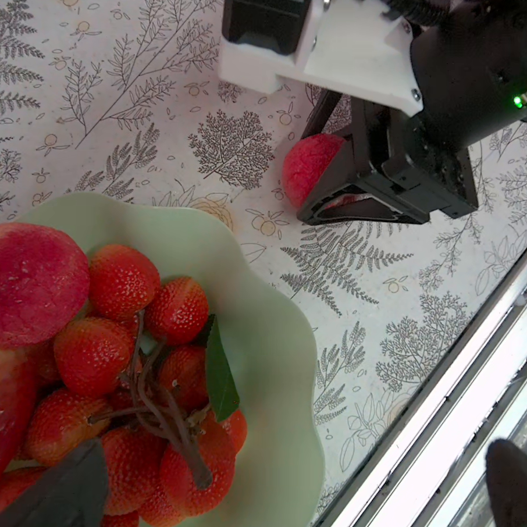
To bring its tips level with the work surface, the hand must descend eighteen centimetres.
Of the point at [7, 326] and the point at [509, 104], the point at [509, 104] is higher.
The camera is twenty-eight centimetres above the work surface.
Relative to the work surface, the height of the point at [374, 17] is fourteen centimetres.
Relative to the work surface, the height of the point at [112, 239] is five centimetres.
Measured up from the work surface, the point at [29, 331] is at nine centimetres.
